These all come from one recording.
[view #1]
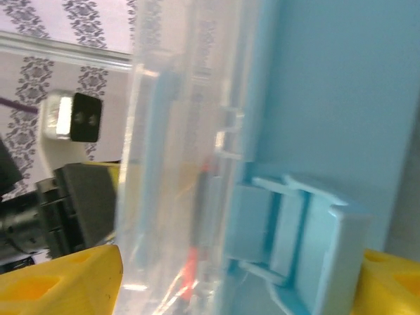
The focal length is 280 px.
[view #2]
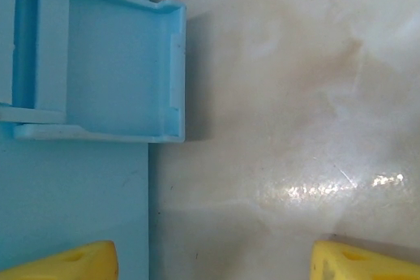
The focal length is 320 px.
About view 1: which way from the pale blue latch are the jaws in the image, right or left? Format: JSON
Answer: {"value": "left"}
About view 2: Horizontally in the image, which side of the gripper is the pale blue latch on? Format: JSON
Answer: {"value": "left"}
